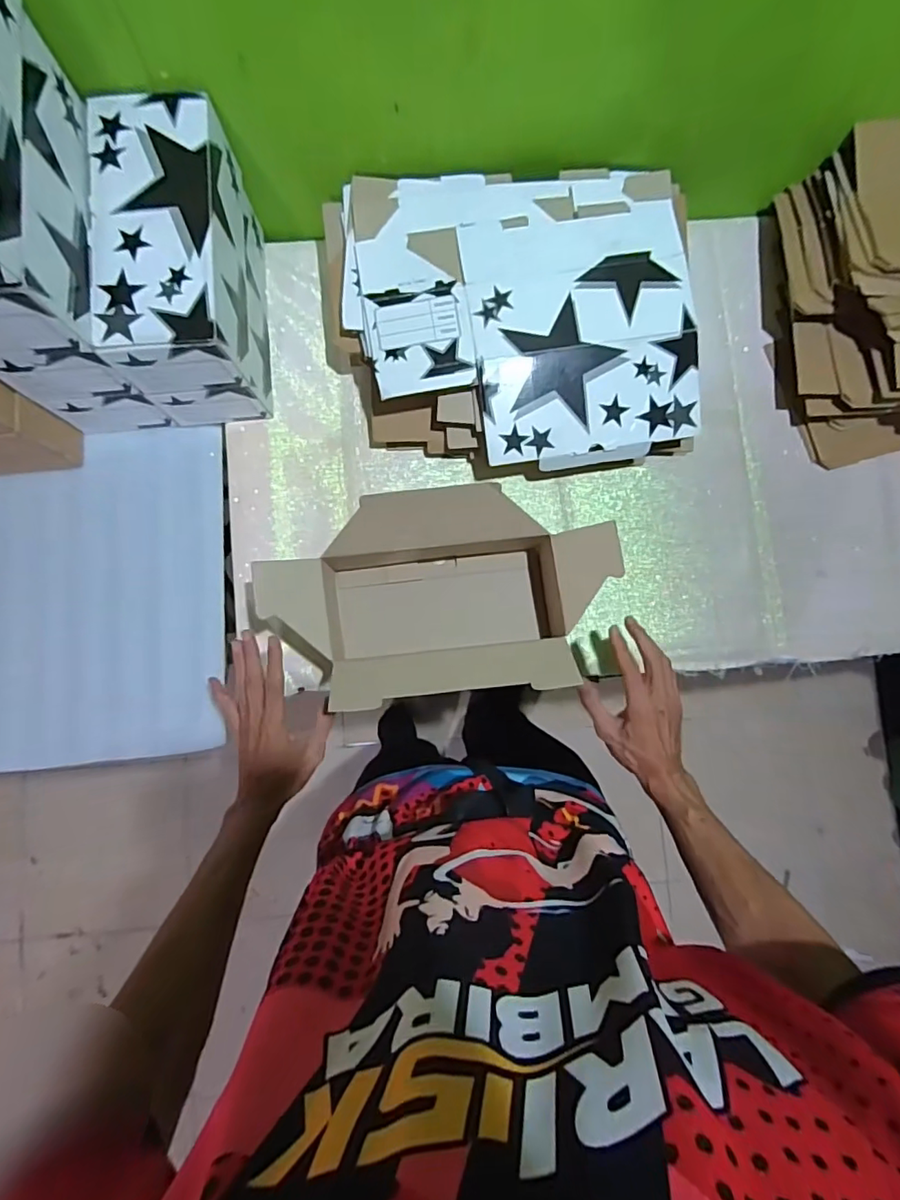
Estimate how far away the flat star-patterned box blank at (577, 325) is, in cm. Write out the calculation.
Endpoints: (573, 180), (573, 469)
Real size ≈ 33.9 cm
Size in the image = 469 − 180 = 289 px
Focal length ≈ 540 px
Distance = focal length × real size ÷ size in the image = 540 × 33.9 ÷ 289 = 63.3 cm
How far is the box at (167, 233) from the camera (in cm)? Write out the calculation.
Endpoints: (169, 93), (177, 406)
Real size ≈ 33.7 cm
Size in the image = √((177 − 169)² + (406 − 93)²) = 313 px
Distance = focal length × real size ÷ size in the image = 540 × 33.7 ÷ 313 = 58.1 cm
